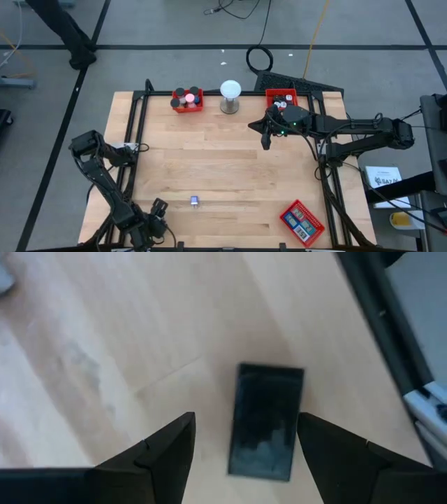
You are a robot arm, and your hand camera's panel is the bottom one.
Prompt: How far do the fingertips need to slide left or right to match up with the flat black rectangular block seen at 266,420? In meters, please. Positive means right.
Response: 0.011

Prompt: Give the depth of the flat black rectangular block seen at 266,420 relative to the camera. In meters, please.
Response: 0.117

